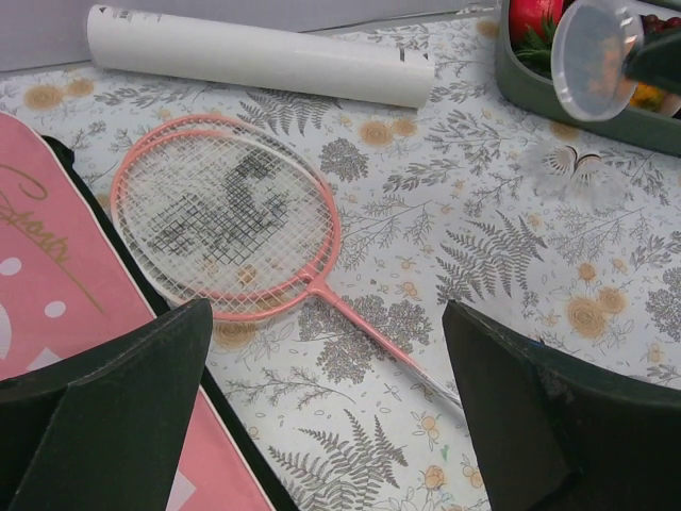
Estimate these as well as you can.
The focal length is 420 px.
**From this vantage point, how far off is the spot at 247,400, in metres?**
0.365

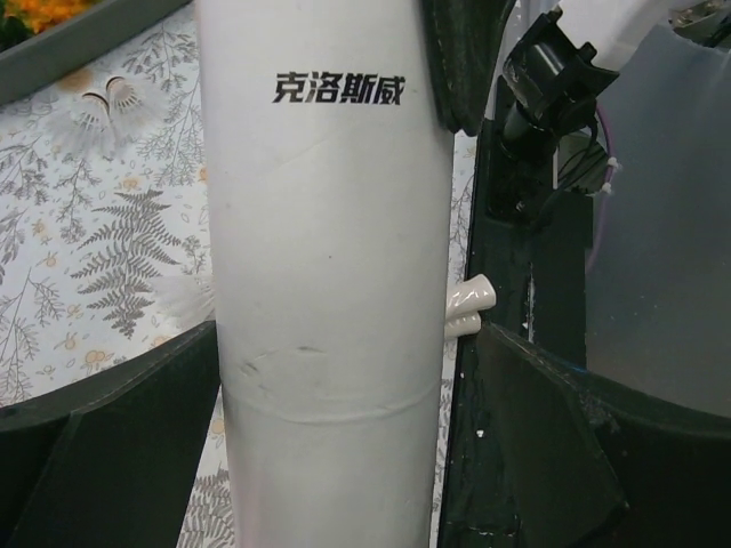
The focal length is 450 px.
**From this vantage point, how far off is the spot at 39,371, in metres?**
0.390

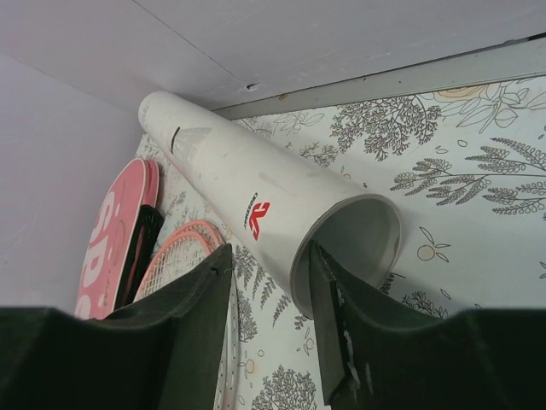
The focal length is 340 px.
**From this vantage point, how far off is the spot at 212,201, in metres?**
0.214

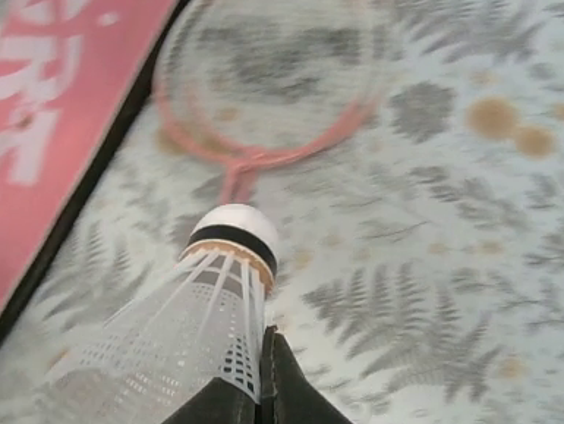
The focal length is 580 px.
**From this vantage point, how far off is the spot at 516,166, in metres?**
0.487

